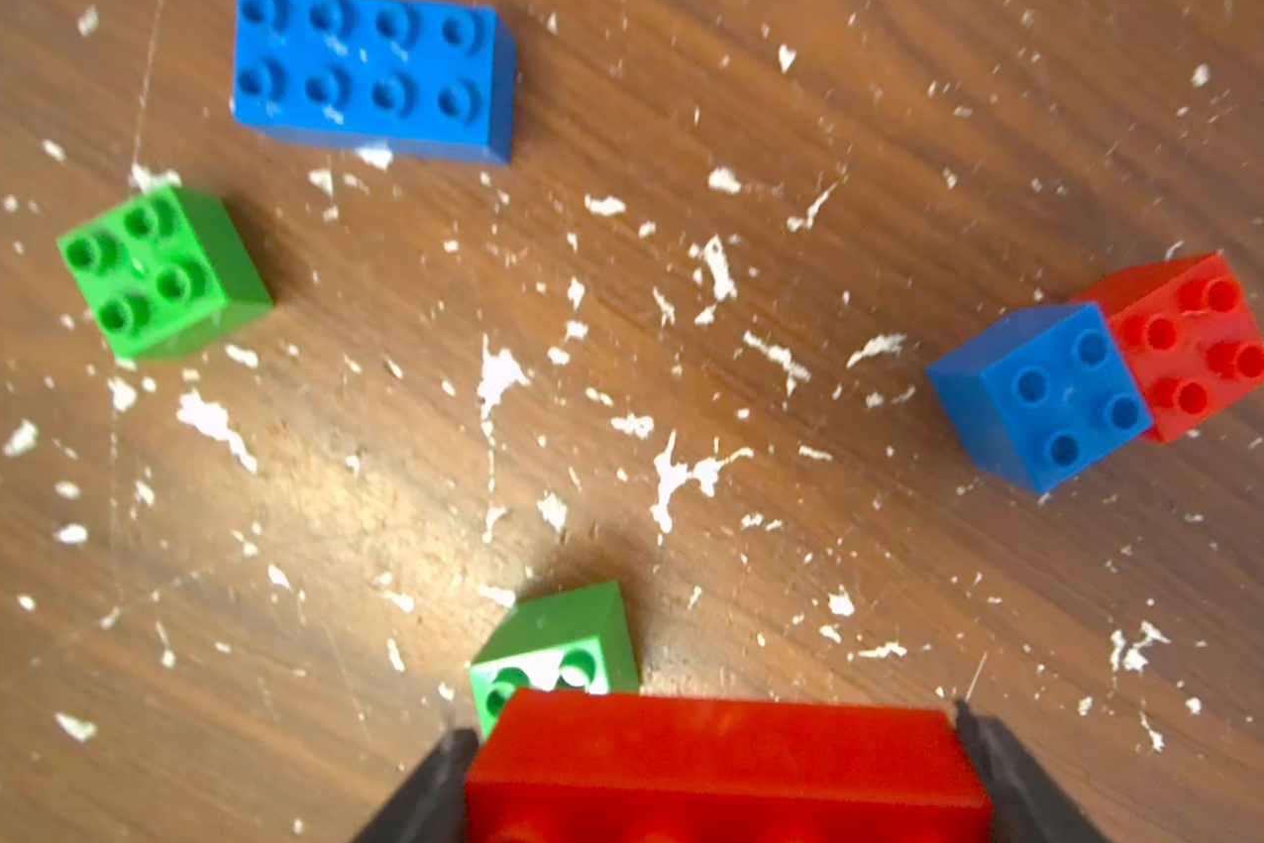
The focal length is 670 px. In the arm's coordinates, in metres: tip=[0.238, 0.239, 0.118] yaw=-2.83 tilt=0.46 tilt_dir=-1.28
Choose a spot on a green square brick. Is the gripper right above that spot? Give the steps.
Green square brick: at (158, 258)
Going straight down, the gripper lands at: (704, 770)
Offset right in the picture ≈ -0.137 m
Offset up in the picture ≈ 0.081 m
Picture right, in the arm's axes = (cos(yaw), sin(yaw)) = (cos(-2.83), sin(-2.83)) = (-0.952, -0.307)
Picture up, in the arm's axes = (-sin(yaw), cos(yaw)) = (0.307, -0.952)
Move = offset right · picture right + offset up · picture up = -0.137 · (-0.952, -0.307) + 0.081 · (0.307, -0.952) = (0.155, -0.035) m
Target = tip + move = (0.238, 0.239) + (0.155, -0.035) = (0.393, 0.204) m
Distance to move = √(0.155² + (-0.035)²) = 0.159 m
Lined up (within 0.02 m)? 0.159 ≥ 0.02, so no
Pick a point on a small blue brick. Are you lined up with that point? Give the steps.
Small blue brick: at (356, 68)
Going straight down, the gripper lands at: (704, 770)
Offset right in the picture ≈ -0.086 m
Offset up in the picture ≈ 0.124 m
Picture right, in the arm's axes = (cos(yaw), sin(yaw)) = (cos(-2.83), sin(-2.83)) = (-0.952, -0.307)
Picture up, in the arm's axes = (-sin(yaw), cos(yaw)) = (0.307, -0.952)
Move = offset right · picture right + offset up · picture up = -0.086 · (-0.952, -0.307) + 0.124 · (0.307, -0.952) = (0.120, -0.092) m
Target = tip + move = (0.238, 0.239) + (0.120, -0.092) = (0.358, 0.147) m
Distance to move = √(0.120² + (-0.092)²) = 0.151 m
Lined up (within 0.02 m)? 0.151 ≥ 0.02, so no
